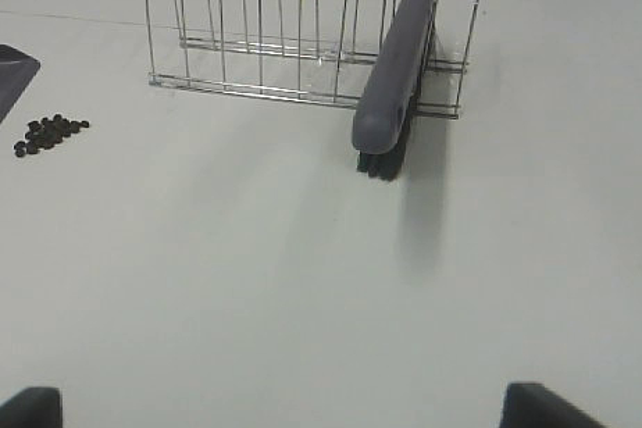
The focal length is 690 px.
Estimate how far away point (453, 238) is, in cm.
52.3
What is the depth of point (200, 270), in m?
0.50
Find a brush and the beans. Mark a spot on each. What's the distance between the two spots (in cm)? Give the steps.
Brush: pixel (395, 67), depth ≈ 48.7 cm
Beans: pixel (52, 134), depth ≈ 61.5 cm
Difference in the image plane ≈ 28.2 cm
Depth difference = 61.5 - 48.7 = 12.8 cm
Distance = √(difference in the image plane² + depth difference²) = √(28.2² + 12.8²) = 31.0 cm
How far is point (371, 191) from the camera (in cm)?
56.2
